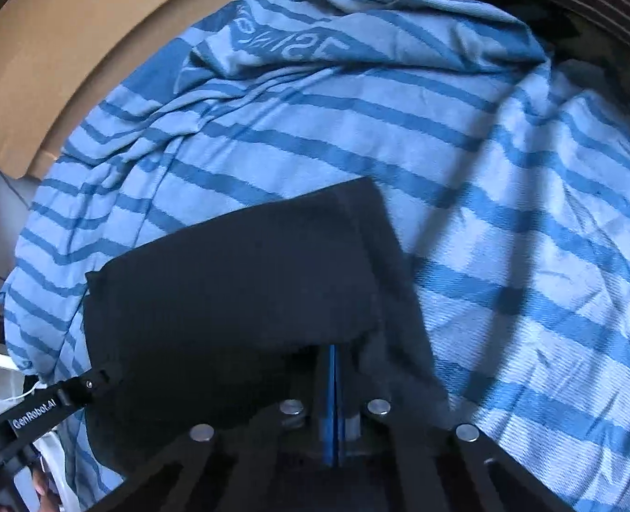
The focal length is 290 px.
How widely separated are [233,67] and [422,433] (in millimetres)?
284

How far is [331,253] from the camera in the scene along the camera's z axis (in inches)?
4.89

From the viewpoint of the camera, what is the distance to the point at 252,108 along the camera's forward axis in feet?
0.665

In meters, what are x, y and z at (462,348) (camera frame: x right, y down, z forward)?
(0.064, 0.040, 0.107)

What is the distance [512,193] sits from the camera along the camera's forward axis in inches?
4.65

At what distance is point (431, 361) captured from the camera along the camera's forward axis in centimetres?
10.6

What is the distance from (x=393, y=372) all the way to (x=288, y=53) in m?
0.229

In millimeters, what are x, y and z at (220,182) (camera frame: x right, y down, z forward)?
(-65, -51, 186)

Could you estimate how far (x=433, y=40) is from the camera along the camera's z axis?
0.144 metres

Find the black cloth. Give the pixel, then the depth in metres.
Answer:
[237, 285], 0.130 metres

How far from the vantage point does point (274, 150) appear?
0.587ft

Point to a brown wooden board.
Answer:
[74, 35]

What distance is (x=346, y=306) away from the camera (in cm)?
11.5

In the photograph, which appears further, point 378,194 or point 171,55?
point 171,55

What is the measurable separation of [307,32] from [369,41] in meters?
0.057

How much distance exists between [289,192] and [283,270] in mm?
58

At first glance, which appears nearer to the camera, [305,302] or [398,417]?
[398,417]

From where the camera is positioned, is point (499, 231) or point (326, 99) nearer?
point (499, 231)

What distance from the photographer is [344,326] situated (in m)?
0.113
